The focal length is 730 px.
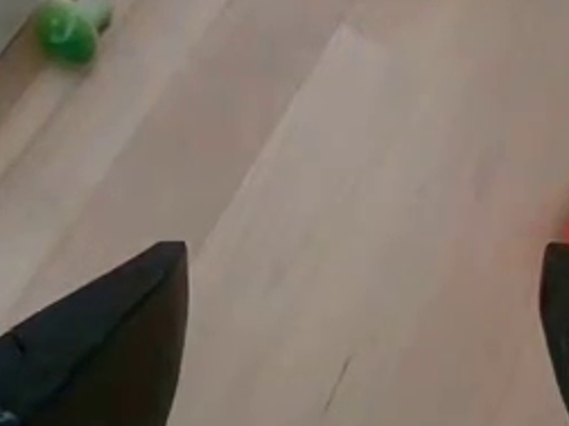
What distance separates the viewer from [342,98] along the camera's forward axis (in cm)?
32.3

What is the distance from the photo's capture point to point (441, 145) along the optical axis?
32.7 cm

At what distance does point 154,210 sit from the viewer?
297mm

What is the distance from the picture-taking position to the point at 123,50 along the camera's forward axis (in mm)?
308

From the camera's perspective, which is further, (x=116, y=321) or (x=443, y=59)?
(x=443, y=59)

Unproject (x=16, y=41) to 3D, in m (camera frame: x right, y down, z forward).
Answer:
(-0.111, -0.072, 0.300)

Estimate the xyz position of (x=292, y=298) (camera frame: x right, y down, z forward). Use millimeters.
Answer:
(3, 34, 301)

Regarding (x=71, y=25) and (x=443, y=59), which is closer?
(x=71, y=25)

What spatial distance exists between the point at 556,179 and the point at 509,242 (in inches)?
1.58

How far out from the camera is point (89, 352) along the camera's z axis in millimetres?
73

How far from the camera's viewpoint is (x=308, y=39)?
326 mm

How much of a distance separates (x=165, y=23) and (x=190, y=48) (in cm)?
1.6

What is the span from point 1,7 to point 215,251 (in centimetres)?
12.4

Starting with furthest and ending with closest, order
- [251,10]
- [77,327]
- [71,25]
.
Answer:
[251,10]
[71,25]
[77,327]

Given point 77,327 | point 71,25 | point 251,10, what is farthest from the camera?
point 251,10

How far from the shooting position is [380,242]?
0.313m

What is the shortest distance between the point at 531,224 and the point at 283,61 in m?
0.133

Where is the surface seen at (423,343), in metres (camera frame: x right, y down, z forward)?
(0.057, 0.054, 0.308)

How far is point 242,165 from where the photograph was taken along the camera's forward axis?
0.308 m

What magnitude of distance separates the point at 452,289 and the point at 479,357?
0.030m

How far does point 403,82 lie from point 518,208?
0.077 m

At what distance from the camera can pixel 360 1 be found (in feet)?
1.098

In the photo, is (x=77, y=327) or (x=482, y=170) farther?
(x=482, y=170)
